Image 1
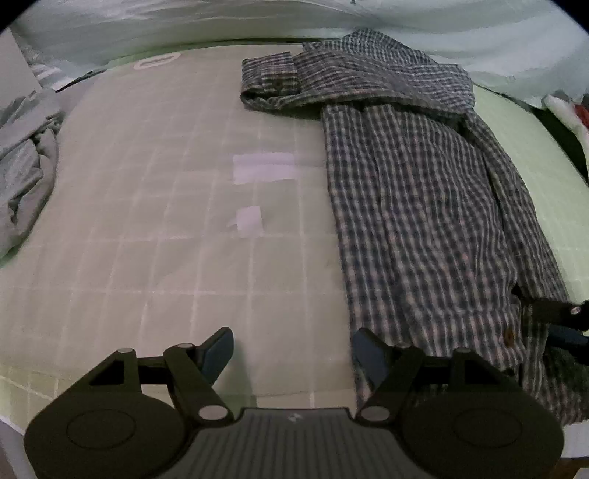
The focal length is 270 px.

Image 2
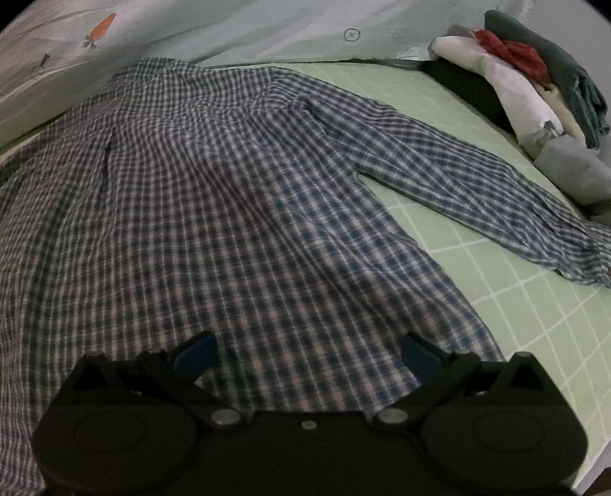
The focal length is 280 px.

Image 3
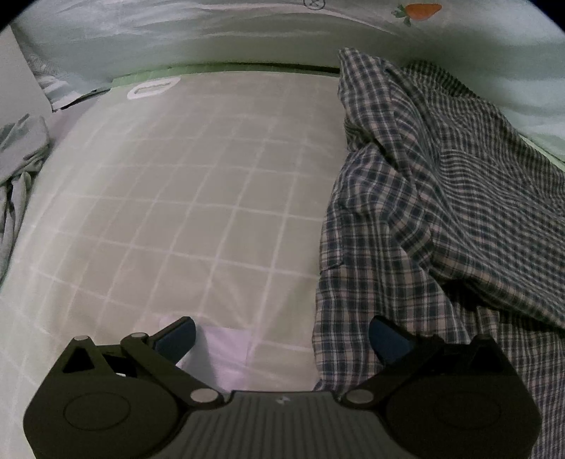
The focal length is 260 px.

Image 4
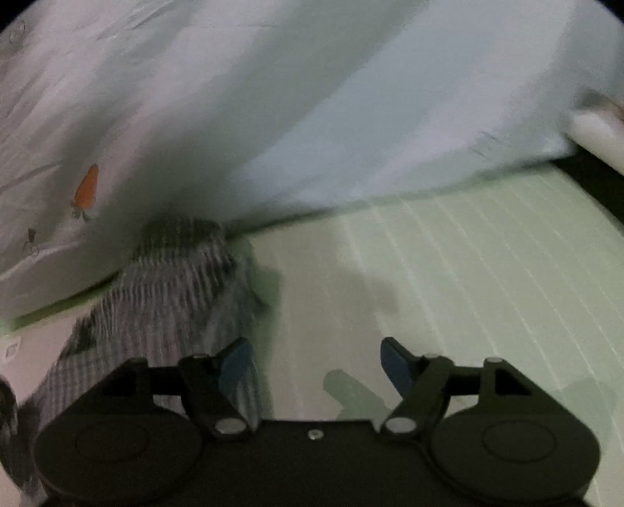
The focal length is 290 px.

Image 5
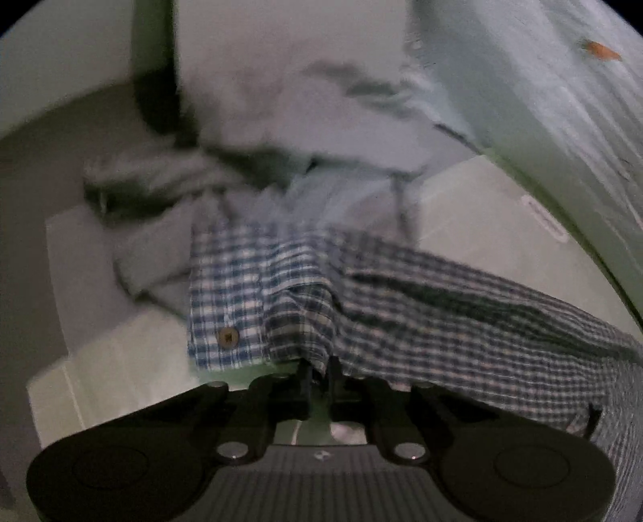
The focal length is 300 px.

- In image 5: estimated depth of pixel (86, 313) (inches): 6.5
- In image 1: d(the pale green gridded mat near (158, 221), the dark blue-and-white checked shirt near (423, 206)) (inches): 9.1
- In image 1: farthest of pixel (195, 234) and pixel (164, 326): pixel (195, 234)
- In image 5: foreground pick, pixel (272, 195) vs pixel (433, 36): pixel (272, 195)
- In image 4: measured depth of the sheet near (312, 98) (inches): 9.7
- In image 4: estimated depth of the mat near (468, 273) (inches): 9.2
